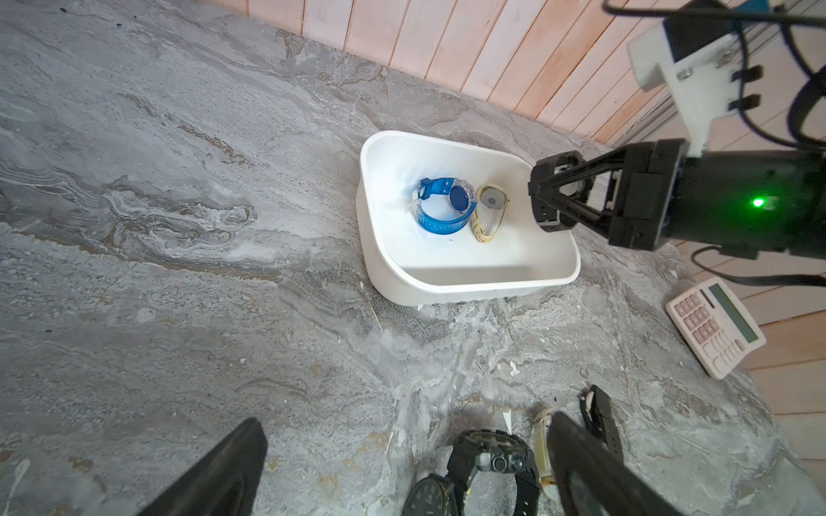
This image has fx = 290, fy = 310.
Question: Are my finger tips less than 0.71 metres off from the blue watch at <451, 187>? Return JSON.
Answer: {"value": true}

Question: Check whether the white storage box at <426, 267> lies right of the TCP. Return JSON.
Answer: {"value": true}

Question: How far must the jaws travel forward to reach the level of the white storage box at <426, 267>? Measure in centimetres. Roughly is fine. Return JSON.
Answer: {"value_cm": 21}

